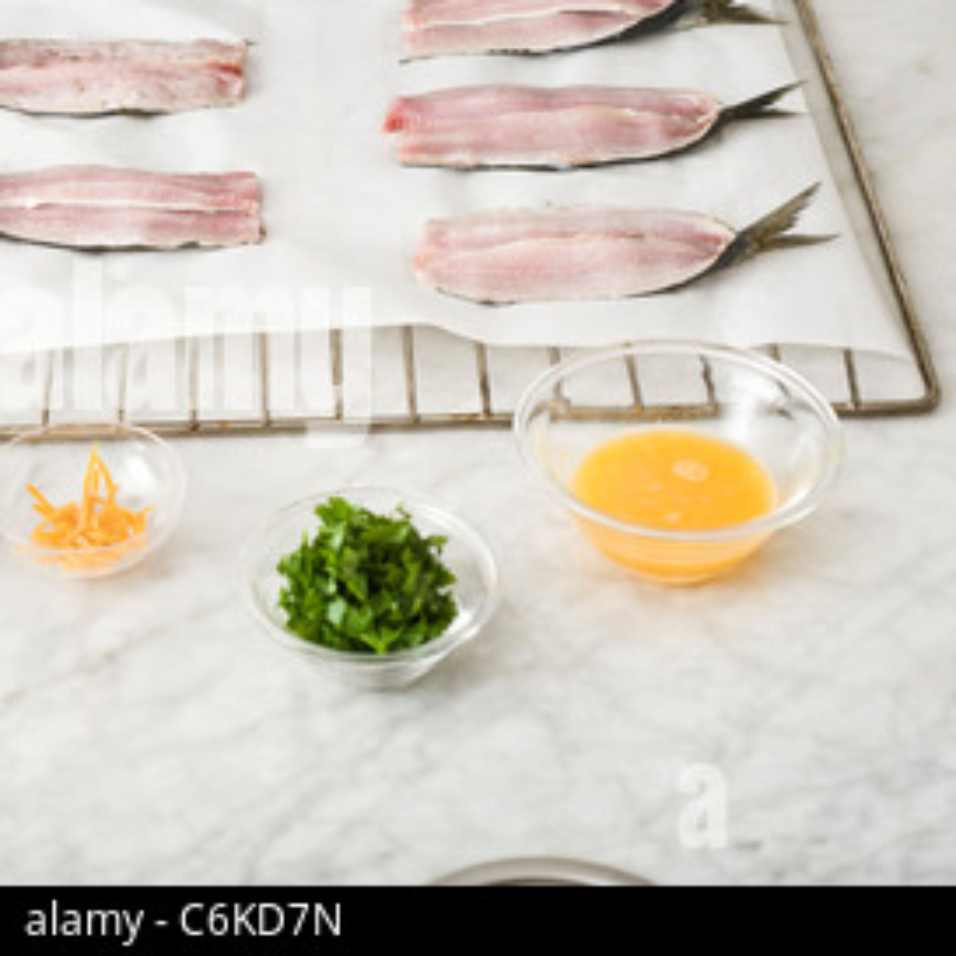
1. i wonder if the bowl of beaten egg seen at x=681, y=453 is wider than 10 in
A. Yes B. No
B.
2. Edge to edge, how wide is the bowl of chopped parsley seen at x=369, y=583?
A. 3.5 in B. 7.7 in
A.
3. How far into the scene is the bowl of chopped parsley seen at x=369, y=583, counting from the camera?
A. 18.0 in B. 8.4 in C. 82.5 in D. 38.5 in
D.
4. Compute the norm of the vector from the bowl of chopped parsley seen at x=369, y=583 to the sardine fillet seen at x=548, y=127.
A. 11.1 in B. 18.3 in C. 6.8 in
A.
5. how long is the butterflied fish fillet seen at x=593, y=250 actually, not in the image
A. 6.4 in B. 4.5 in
A.
